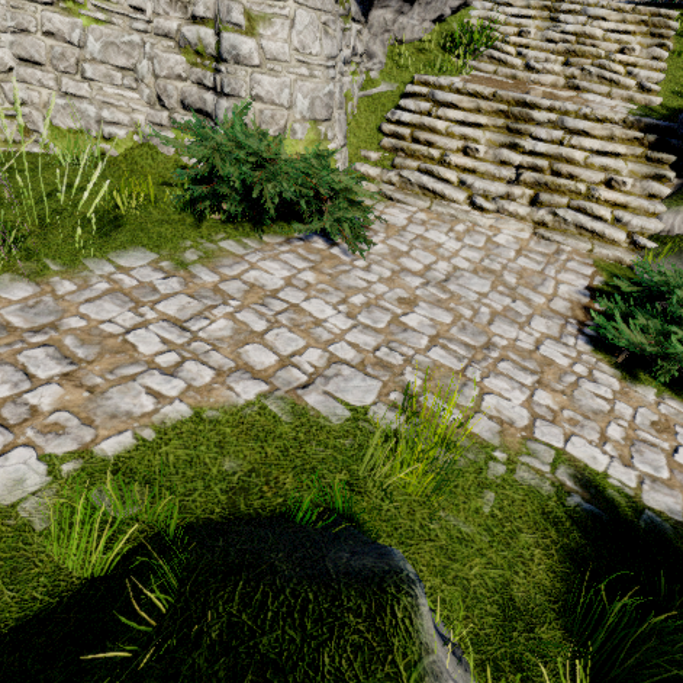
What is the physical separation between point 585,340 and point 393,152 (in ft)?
15.9

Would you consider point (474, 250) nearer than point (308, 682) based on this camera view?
No

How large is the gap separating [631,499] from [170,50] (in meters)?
7.91

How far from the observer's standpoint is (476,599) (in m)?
2.50

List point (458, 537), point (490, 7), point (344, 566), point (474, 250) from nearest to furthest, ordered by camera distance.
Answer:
point (344, 566) < point (458, 537) < point (474, 250) < point (490, 7)

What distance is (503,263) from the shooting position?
6.26 metres

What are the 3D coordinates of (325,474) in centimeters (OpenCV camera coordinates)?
(-10, 88, 306)

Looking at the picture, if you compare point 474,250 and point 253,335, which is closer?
point 253,335

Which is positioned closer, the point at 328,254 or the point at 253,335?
the point at 253,335

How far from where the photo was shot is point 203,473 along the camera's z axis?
9.87ft

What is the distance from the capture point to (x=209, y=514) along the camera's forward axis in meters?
2.76

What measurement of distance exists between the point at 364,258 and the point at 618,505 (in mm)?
3581

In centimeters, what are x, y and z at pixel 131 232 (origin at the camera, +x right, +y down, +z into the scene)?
(-230, -120, 535)

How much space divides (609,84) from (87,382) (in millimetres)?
10597

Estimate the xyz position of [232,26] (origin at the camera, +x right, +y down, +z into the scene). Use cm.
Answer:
(-138, -406, 620)

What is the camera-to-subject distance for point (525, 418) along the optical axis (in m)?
3.86

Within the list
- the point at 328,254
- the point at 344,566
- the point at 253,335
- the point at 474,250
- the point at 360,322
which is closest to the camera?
the point at 344,566

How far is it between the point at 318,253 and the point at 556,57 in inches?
308

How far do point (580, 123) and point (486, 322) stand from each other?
16.5ft

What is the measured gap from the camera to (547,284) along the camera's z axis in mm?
5938

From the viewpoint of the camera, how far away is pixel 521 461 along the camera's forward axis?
344cm

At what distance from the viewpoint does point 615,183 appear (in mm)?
7089

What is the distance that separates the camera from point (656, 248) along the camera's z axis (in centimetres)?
636
